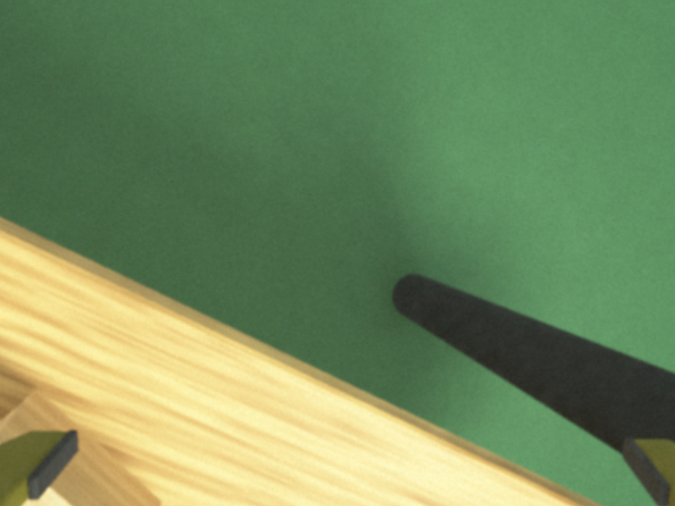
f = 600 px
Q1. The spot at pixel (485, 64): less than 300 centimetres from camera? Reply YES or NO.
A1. YES

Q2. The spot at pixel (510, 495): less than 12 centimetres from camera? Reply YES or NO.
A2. NO

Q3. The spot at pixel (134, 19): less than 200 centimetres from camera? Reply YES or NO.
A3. YES

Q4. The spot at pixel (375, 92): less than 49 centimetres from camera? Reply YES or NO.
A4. NO

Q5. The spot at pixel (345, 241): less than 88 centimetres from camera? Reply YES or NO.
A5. NO

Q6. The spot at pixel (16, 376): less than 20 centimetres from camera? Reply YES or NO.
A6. NO

